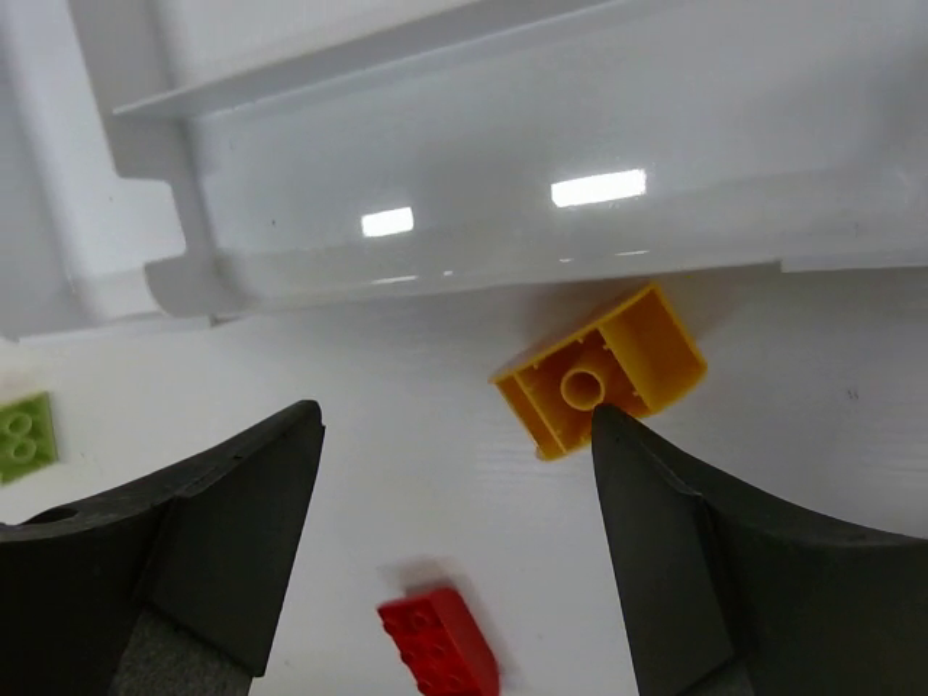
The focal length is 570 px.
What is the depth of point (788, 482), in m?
0.19
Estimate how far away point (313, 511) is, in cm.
27.5
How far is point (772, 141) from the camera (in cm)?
16.6
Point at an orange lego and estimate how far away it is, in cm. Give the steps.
Pixel: (630, 358)
Opposite edges: (522, 421), (685, 329)
Size in pixels = sqrt((685 - 522)^2 + (421 - 329)^2) = 187 px
Actual size ≈ 5.8 cm
Distance from the camera = focal length * actual size / size in pixels = 570 * 5.8 / 187 = 17.7 cm
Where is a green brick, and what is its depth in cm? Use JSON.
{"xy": [26, 434], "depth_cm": 32.3}
